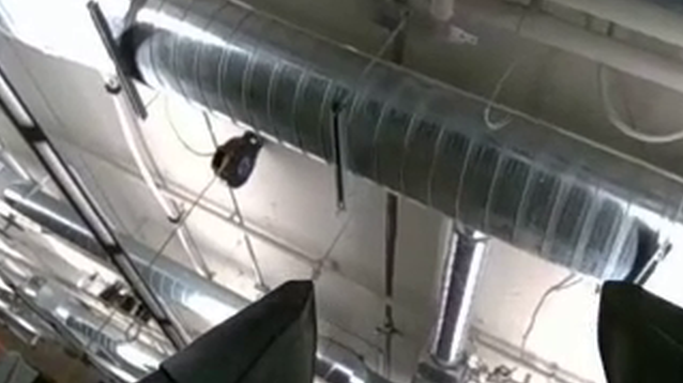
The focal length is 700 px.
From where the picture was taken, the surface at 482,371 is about 4164mm away.
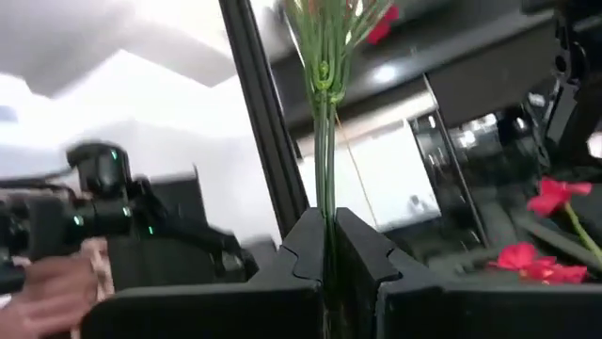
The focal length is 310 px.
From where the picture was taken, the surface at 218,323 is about 35mm away.
